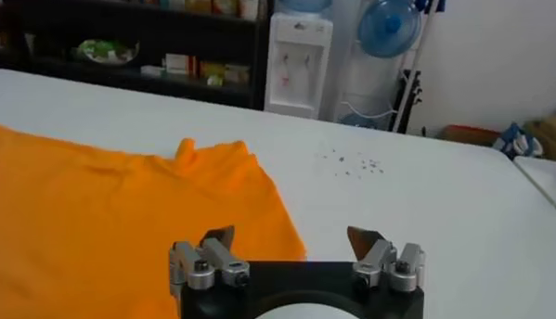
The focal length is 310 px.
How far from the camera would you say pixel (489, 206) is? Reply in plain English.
From where the picture was taken, pixel (489, 206) is about 0.47 metres away.
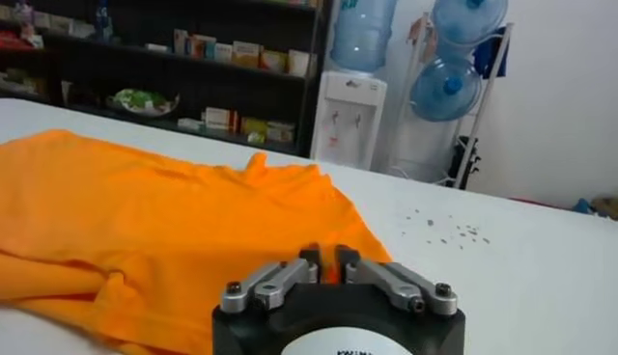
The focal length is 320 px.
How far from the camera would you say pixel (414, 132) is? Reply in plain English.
From where the picture was taken, pixel (414, 132) is about 1.76 metres away.
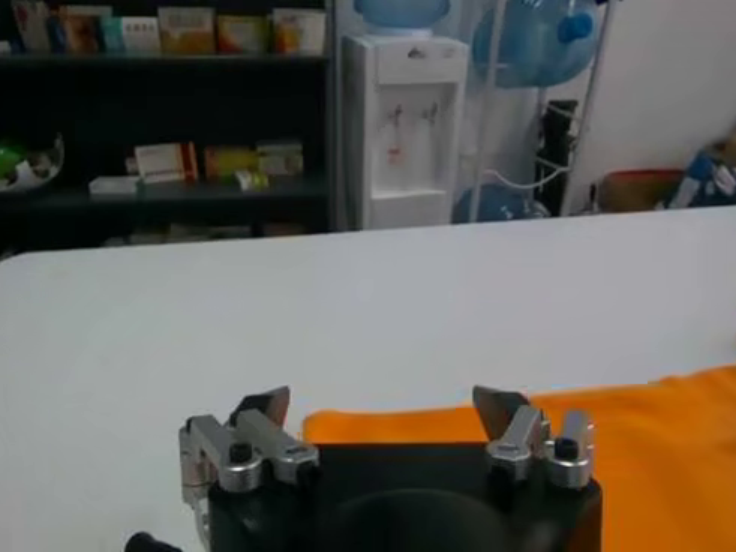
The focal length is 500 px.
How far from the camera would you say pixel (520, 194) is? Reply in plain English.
From where the picture was taken, pixel (520, 194) is about 1.77 metres away.
